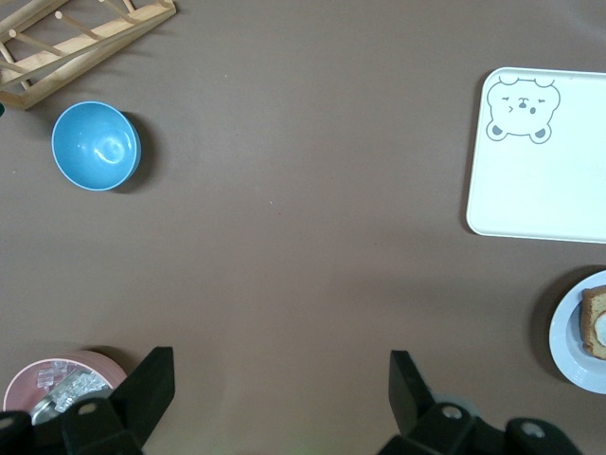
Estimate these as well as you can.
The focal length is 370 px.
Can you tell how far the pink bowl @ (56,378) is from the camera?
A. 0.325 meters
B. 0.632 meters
B

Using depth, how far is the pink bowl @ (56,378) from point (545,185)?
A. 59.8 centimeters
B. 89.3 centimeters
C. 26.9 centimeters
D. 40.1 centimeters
B

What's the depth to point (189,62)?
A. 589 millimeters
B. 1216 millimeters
A

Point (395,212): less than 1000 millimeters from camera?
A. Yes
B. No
A

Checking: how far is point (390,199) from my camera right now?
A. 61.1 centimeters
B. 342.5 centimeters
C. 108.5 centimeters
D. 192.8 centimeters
A

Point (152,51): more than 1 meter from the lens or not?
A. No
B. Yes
A

